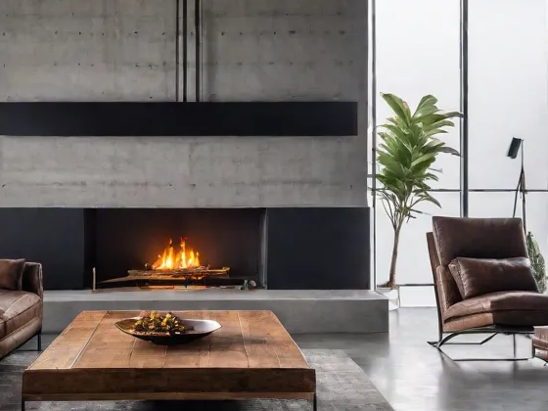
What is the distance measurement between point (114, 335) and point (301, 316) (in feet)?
7.46

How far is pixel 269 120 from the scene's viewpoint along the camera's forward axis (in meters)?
6.43

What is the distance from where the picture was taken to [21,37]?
627 cm

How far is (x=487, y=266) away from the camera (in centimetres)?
551

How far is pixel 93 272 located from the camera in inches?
251

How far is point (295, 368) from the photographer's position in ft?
11.3

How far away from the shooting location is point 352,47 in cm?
656

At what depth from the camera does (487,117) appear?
7.75 metres

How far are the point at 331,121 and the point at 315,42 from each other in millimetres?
677

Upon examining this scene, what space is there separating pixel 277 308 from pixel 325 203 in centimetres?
105

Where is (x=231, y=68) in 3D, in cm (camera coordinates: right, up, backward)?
(-35, 113, -646)

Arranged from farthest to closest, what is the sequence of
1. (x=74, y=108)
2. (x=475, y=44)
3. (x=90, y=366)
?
1. (x=475, y=44)
2. (x=74, y=108)
3. (x=90, y=366)

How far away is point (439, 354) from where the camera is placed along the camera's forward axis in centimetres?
550

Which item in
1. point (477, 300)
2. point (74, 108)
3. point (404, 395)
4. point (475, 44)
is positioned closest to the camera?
point (404, 395)

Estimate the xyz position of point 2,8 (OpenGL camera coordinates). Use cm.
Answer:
(-224, 163, -624)

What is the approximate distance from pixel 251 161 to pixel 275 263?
0.86 m

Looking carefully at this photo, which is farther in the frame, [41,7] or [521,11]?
[521,11]

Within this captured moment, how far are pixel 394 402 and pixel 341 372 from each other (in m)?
0.58

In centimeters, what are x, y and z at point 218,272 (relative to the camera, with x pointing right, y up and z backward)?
(-47, -56, -665)

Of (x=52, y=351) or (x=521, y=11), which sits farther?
(x=521, y=11)

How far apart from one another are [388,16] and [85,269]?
3702 mm

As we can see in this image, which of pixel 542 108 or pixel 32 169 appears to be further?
pixel 542 108

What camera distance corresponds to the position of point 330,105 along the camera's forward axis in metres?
6.47
